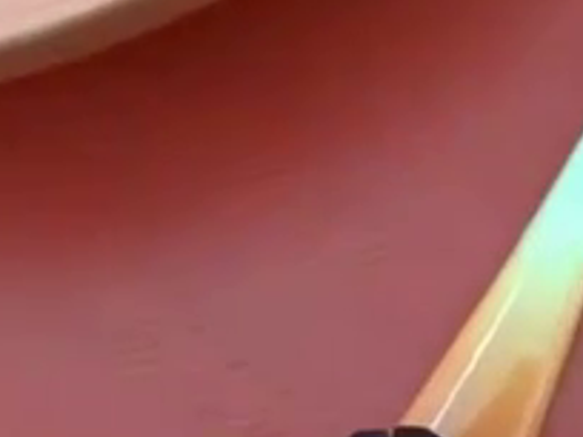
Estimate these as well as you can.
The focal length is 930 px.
**Question:** At what distance from the camera does the spot at pixel column 447, row 275 appear?
A. 7.3 cm B. 11.4 cm C. 4.6 cm
**Answer:** B

**Question:** Please verify whether the lens is less than 30 cm from the spot at pixel column 535, row 87.
A. No B. Yes
**Answer:** B

**Question:** camera to the spot at pixel column 550, row 261 distance pls
A. 11.1 cm B. 20.3 cm
**Answer:** A

